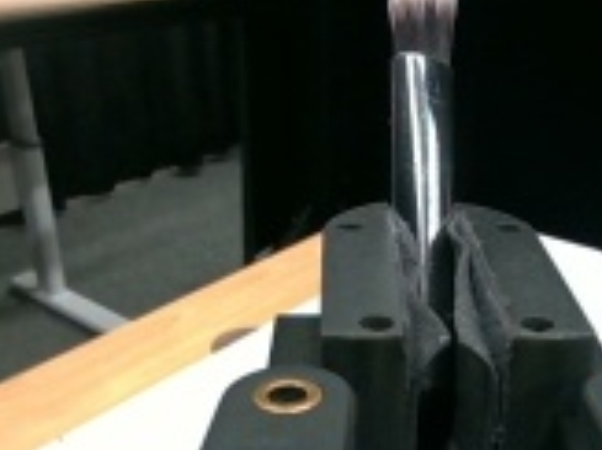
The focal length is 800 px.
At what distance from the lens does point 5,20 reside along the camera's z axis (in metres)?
1.173

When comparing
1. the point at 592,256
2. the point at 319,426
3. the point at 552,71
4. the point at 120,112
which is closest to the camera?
the point at 319,426

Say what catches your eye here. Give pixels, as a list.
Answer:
- brush (419, 123)

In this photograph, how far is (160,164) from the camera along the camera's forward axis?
8.817 ft

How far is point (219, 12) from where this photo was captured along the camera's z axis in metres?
1.405

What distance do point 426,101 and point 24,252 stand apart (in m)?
2.301

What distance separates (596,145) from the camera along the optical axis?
109.6 cm

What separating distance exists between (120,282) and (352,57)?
3.097 ft

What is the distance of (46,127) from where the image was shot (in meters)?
2.358

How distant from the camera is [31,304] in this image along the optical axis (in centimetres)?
200.3

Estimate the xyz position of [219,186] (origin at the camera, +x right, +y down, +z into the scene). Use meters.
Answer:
(-0.264, -0.124, 2.732)

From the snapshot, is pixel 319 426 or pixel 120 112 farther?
pixel 120 112

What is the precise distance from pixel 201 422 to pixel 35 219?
5.010 ft

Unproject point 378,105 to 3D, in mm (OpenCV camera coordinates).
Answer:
(143, -212, 1456)

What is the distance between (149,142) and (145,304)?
82.7 centimetres

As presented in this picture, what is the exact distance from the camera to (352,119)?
1.451 metres

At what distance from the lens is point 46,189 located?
183.1cm
